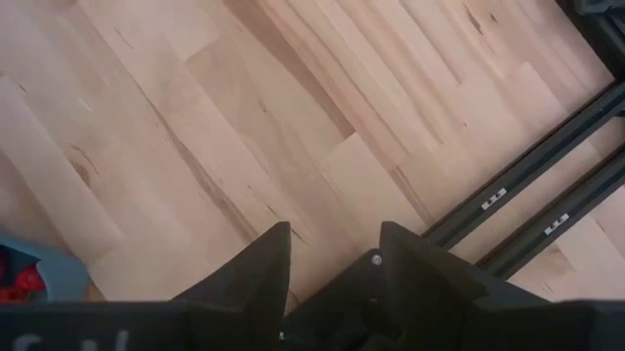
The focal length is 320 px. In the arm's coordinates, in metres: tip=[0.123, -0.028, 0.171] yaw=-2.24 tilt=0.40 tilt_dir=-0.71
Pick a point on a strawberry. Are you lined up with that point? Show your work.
Strawberry: at (29, 282)
Spot straight below the gripper: (318, 206)
Offset right in the picture ≈ -0.241 m
Offset up in the picture ≈ -0.062 m
Picture right, in the arm's axes = (cos(yaw), sin(yaw)) = (cos(-2.24), sin(-2.24)) = (-0.620, -0.784)
Picture up, in the arm's axes = (-sin(yaw), cos(yaw)) = (0.784, -0.620)
Move = offset right × picture right + offset up × picture up = -0.241 × (-0.620, -0.784) + (-0.062) × (0.784, -0.620) = (0.101, 0.227) m
New position = tip + move = (0.123, -0.028) + (0.101, 0.227) = (0.224, 0.199) m
Length of the move = √(0.101² + 0.227²) = 0.248 m
Lined up (within 0.02 m)? 0.248 ≥ 0.02, so no
